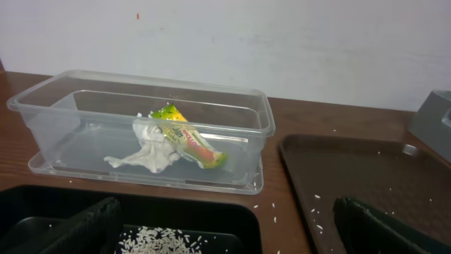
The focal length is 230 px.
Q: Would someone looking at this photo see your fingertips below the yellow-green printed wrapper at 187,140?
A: Yes.
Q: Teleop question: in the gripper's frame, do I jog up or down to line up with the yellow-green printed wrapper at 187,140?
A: down
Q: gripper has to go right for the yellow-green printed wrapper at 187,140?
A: No.
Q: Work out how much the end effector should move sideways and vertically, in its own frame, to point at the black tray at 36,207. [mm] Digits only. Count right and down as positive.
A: -210, 118
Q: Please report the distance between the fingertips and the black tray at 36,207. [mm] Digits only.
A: 267
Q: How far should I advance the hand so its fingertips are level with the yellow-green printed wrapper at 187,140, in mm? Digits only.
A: 179
